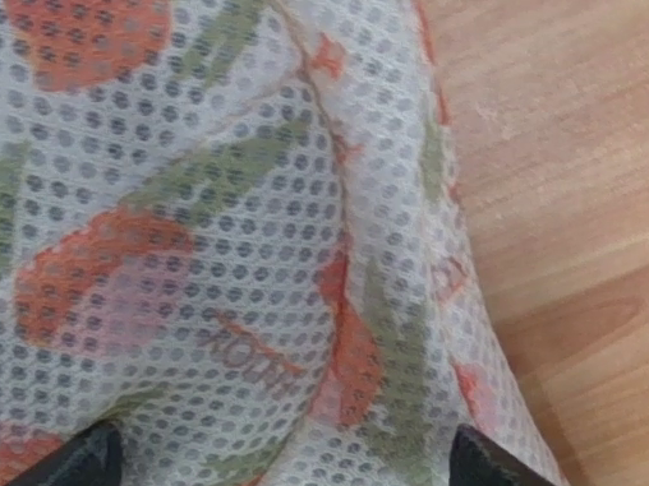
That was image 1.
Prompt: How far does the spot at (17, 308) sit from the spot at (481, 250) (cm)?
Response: From the spot at (481, 250) to the spot at (17, 308) it is 8.9 cm.

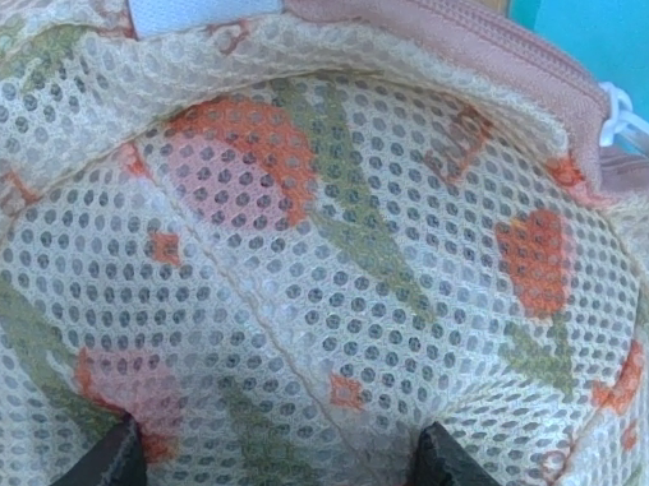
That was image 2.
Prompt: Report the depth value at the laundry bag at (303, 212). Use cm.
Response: The laundry bag at (303, 212) is at a depth of 13.3 cm.

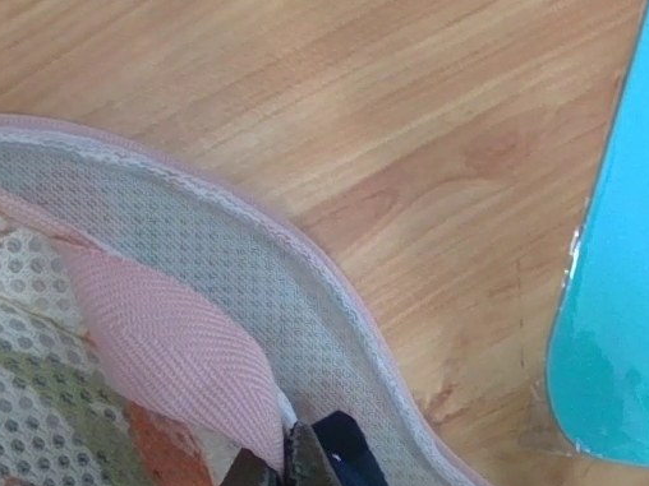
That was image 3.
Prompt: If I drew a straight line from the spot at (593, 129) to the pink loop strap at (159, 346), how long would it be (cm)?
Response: The spot at (593, 129) and the pink loop strap at (159, 346) sit about 15.5 cm from each other.

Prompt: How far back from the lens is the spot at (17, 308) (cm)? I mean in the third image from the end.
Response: Looking through the camera, the spot at (17, 308) is about 13.2 cm away.

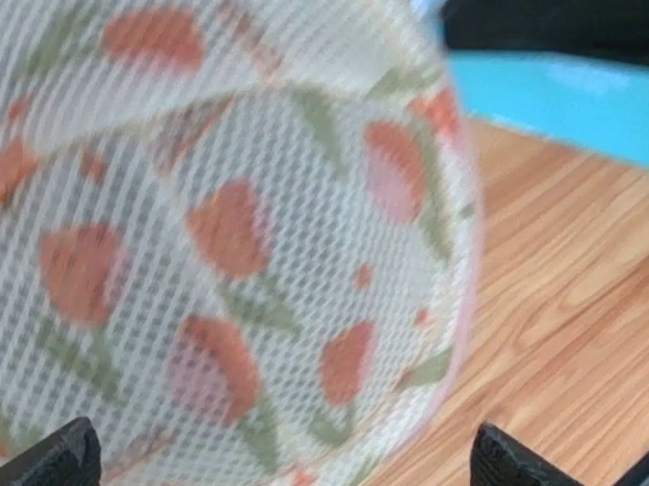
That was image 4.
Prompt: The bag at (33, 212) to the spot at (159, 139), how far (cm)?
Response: The straight-line distance between the bag at (33, 212) and the spot at (159, 139) is 3.1 cm.

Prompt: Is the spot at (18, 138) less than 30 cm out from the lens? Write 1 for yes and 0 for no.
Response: 1

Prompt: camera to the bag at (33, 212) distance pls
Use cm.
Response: The bag at (33, 212) has a depth from the camera of 17.4 cm.

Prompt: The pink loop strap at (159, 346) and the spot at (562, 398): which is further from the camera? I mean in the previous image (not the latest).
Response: Comparing the spot at (562, 398) and the pink loop strap at (159, 346), the more distant object is the spot at (562, 398).

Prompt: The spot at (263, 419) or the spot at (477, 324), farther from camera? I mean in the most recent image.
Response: Between the spot at (263, 419) and the spot at (477, 324), the object deeper in the scene is the spot at (477, 324).

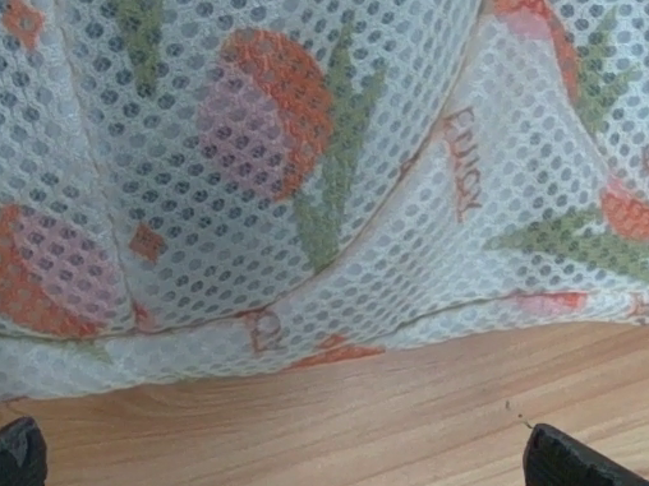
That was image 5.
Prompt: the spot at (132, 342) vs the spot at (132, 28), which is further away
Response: Comparing the spot at (132, 342) with the spot at (132, 28), the object at greater depth is the spot at (132, 342).

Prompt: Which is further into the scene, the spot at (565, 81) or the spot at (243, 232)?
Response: In this photo, of the spot at (565, 81) and the spot at (243, 232), the more distant one is the spot at (565, 81).

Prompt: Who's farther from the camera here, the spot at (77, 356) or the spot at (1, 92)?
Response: Of the pair the spot at (77, 356) and the spot at (1, 92), the one farther out is the spot at (77, 356).

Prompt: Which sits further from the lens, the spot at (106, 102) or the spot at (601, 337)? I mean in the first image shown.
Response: Between the spot at (601, 337) and the spot at (106, 102), the one lying at greater depth is the spot at (601, 337).

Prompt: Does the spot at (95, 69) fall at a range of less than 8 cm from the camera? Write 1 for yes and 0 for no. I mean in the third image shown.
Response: 0

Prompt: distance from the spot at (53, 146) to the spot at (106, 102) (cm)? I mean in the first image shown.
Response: A straight line from the spot at (53, 146) to the spot at (106, 102) would be 1.1 cm long.

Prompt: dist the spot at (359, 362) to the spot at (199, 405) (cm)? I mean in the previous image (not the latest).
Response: The straight-line distance between the spot at (359, 362) and the spot at (199, 405) is 4.4 cm.

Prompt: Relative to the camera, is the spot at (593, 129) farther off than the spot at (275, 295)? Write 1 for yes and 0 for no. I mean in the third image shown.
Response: 1

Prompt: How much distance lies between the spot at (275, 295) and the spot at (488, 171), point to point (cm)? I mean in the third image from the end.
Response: Going straight from the spot at (275, 295) to the spot at (488, 171) covers 7.1 cm.

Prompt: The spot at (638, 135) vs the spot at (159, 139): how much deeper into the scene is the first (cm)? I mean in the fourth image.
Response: The front-to-back separation from the spot at (159, 139) back to the spot at (638, 135) is 14.1 cm.

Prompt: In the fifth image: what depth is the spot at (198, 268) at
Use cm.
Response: The camera's distance to the spot at (198, 268) comes out to 13.8 cm.

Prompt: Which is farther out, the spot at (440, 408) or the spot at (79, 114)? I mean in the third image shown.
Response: Between the spot at (440, 408) and the spot at (79, 114), the greater distance from the camera belongs to the spot at (440, 408).

